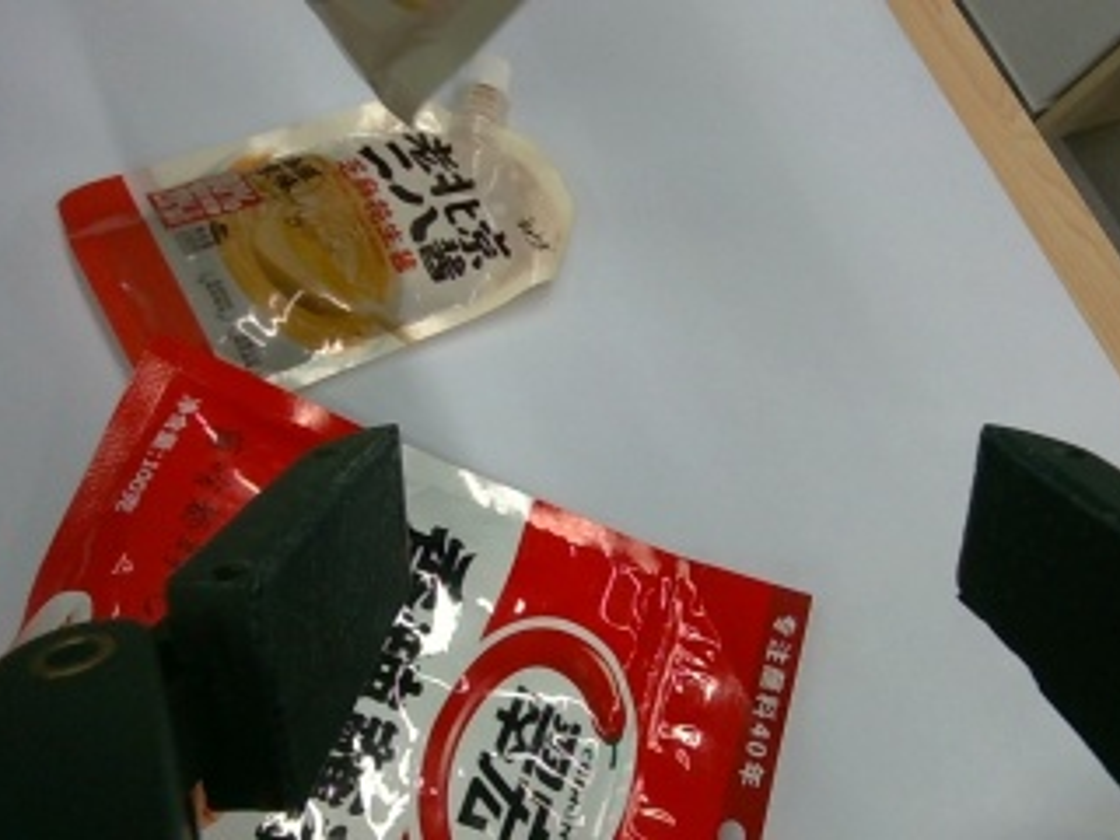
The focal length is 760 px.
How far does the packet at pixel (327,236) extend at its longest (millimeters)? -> 159 millimeters
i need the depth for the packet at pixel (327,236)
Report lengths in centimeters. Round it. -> 25 centimeters
